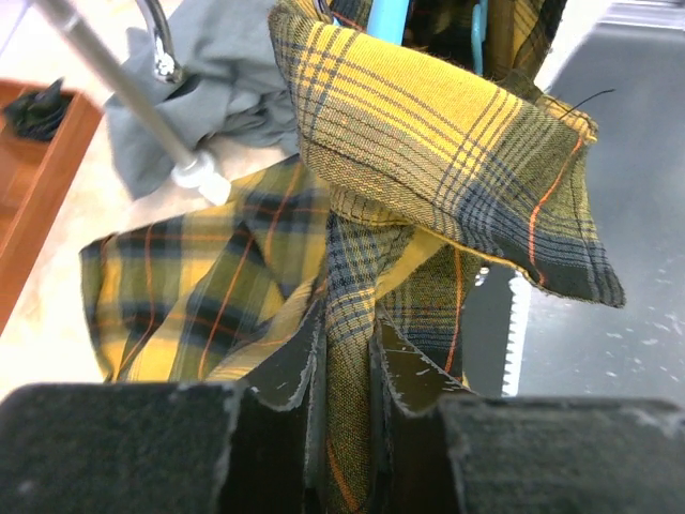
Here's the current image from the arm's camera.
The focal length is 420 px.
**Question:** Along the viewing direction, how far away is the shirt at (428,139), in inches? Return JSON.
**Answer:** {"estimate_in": 3.8}

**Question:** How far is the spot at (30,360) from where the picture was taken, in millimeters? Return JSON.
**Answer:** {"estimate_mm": 506}

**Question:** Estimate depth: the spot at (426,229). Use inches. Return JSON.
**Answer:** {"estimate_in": 4.2}

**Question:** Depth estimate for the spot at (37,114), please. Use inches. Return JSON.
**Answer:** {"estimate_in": 21.3}

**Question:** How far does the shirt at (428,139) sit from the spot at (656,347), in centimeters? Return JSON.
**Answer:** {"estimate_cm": 47.9}

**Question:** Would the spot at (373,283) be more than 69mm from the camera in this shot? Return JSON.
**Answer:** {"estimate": true}

